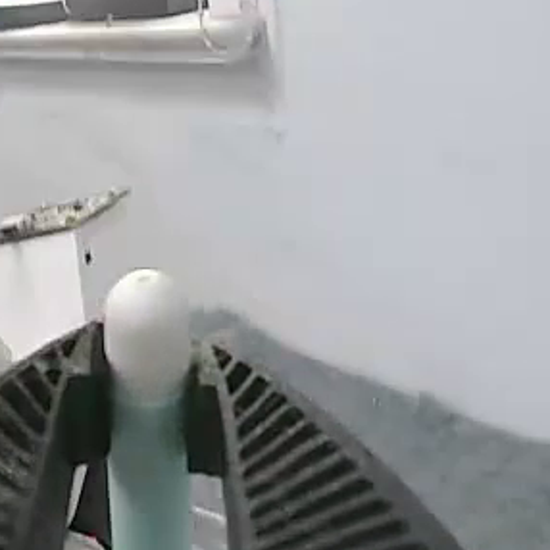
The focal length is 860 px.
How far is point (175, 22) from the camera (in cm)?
75.1
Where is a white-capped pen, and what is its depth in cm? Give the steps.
Position in the image: (145, 485)
Endpoints: (110, 452), (185, 452)
Size in pixels = 185 - 110 = 75 px
True size: about 1.1 cm
Distance = focal length * true size / size in pixels = 860 * 1.1 / 75 = 12.6 cm
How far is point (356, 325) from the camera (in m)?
0.674
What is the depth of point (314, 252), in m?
0.695
